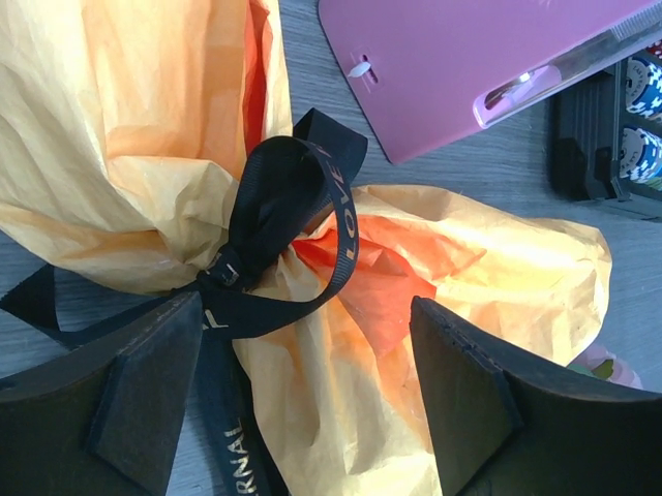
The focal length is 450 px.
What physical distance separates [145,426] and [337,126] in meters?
0.132

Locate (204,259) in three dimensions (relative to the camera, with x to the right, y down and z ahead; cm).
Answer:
(-4.8, 0.5, 16.8)

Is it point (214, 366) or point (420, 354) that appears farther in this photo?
point (214, 366)

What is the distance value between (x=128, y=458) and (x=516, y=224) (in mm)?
180

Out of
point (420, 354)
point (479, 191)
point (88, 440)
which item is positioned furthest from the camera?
point (479, 191)

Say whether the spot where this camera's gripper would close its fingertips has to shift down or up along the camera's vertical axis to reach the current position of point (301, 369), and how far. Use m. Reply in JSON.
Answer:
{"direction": "down", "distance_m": 0.026}

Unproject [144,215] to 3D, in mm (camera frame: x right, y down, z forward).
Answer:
(-58, -10, 137)

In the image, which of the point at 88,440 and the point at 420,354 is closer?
the point at 88,440

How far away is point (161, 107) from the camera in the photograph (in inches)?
6.02

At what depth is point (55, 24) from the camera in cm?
11.1

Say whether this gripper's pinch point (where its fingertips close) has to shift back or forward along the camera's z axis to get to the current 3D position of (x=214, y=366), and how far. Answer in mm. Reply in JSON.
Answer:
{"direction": "forward", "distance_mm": 44}

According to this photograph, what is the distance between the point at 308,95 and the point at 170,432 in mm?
187

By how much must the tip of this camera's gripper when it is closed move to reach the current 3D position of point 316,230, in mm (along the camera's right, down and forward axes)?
(3, -25, 28)

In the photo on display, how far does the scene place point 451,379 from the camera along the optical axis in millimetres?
109

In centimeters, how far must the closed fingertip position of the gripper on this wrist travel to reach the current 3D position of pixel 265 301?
1.6

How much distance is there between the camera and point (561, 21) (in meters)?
0.180

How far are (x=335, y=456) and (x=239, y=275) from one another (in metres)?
0.071

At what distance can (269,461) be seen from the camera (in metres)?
0.199

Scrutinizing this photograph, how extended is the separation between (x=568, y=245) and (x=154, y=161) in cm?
18.9

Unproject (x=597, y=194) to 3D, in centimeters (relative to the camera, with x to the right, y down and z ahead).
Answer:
(20.3, -4.1, 34.7)

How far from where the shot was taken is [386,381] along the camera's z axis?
16.3 cm

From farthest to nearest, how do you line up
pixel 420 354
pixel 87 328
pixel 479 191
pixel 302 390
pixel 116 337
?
1. pixel 479 191
2. pixel 87 328
3. pixel 302 390
4. pixel 420 354
5. pixel 116 337

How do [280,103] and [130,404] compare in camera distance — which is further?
[280,103]

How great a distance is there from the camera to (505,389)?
0.080 m

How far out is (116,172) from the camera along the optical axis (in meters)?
0.129

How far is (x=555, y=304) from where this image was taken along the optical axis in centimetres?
23.3
